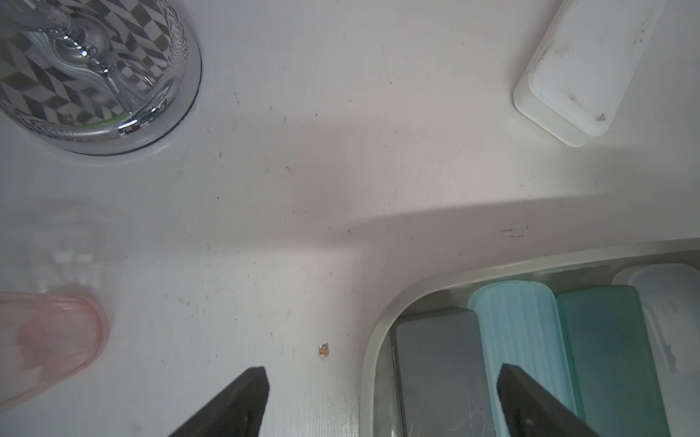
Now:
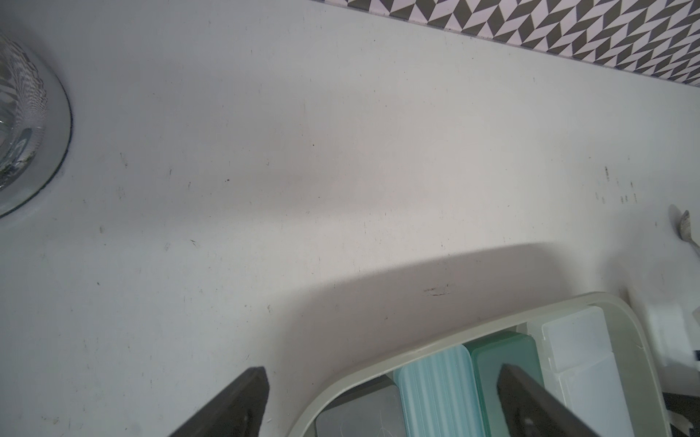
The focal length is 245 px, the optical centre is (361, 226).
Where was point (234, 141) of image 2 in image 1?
[320, 83]
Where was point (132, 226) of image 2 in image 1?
[241, 153]
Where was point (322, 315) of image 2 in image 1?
[397, 244]
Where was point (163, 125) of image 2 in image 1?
[265, 70]
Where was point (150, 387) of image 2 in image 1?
[253, 284]
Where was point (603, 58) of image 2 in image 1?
out of view
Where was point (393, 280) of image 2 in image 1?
[469, 218]
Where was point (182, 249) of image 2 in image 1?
[278, 174]
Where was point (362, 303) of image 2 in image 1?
[436, 237]
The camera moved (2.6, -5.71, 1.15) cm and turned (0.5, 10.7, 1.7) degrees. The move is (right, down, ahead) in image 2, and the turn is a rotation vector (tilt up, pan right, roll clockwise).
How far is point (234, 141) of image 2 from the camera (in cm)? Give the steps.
In image 1: (320, 83)
Lens distortion: small, but non-square pixels can throw off triangulation
Depth by eye ~ 22.0 cm
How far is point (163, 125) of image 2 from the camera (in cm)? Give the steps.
In image 1: (265, 70)
Lens distortion: small, but non-square pixels can throw off triangulation
Depth by eye ~ 20.6 cm
